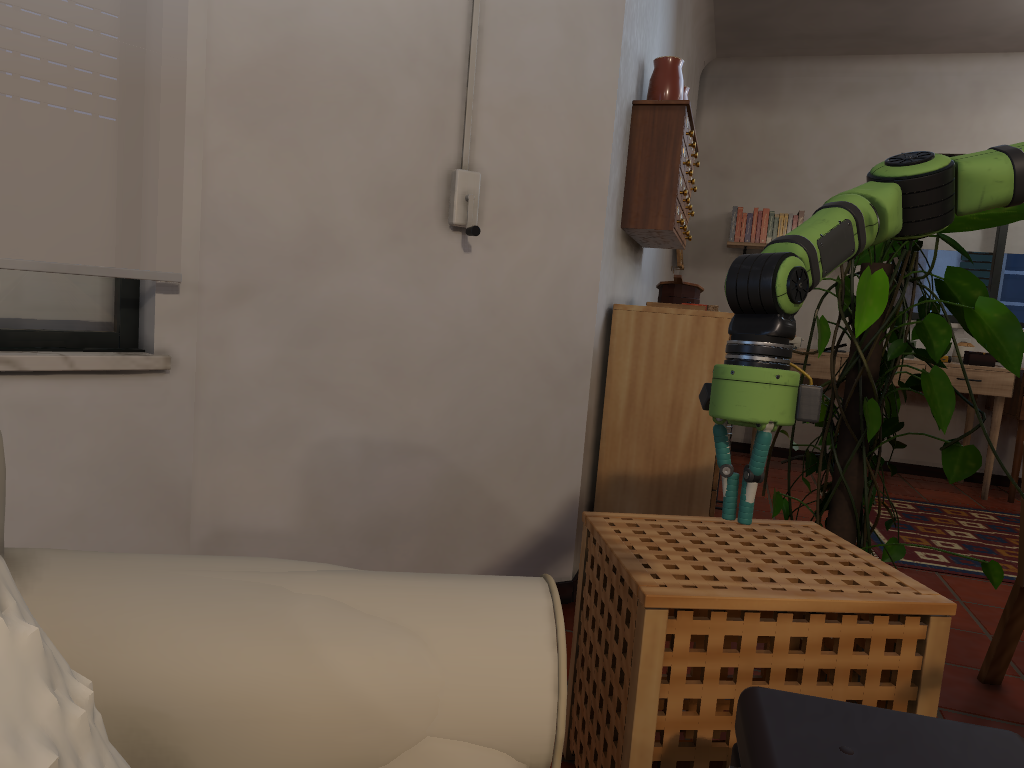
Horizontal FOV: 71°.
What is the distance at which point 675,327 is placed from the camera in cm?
221.9

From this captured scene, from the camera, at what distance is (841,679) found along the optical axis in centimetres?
107.7

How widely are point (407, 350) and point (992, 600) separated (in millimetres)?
2229

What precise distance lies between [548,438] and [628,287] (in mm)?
861

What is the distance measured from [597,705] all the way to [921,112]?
467.6 centimetres

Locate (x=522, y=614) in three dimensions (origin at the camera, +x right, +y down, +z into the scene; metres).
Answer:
(0.010, 0.209, 0.654)

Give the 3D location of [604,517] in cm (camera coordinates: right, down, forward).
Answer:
(17.8, 25.7, 138.6)

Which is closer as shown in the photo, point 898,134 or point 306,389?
point 306,389

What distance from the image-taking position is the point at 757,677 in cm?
148.6

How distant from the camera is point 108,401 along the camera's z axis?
1.500m

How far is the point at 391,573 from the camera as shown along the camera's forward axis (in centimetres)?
70.2

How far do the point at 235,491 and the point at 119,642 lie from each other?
118.3 cm

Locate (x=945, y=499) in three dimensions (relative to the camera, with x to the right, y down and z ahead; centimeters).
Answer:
(244.5, 65.1, 405.7)

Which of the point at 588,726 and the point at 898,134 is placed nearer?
the point at 588,726

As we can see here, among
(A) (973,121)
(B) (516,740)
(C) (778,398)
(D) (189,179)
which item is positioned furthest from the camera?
(A) (973,121)

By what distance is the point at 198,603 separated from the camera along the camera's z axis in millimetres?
609

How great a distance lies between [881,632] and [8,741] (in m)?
1.091

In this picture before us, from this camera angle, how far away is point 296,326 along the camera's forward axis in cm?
171.4

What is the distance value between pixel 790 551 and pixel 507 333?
38.50 inches

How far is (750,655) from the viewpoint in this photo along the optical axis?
3.456ft

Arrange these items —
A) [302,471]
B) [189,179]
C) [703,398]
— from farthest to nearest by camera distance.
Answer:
1. [302,471]
2. [189,179]
3. [703,398]

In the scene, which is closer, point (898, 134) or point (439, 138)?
point (439, 138)

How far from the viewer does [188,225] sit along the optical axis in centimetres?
156.8
